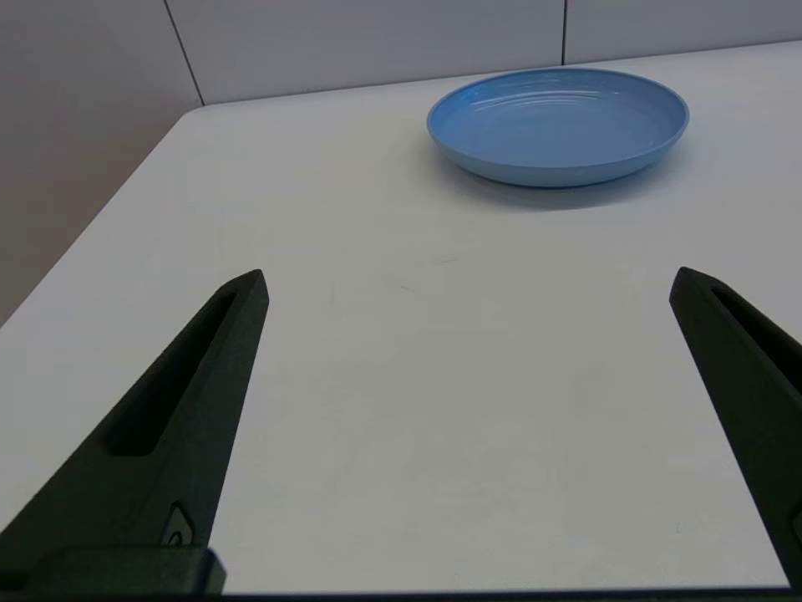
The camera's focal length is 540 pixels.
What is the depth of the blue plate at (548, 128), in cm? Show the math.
Physical span: about 19.6 cm
Edges: (428, 127), (685, 127)
Span in pixels = 685 - 428 = 257 px
Distance = focal length * physical span / span in pixels = 540 * 19.6 / 257 = 41.2 cm
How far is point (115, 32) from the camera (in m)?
0.546
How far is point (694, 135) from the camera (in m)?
0.430
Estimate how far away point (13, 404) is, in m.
0.277
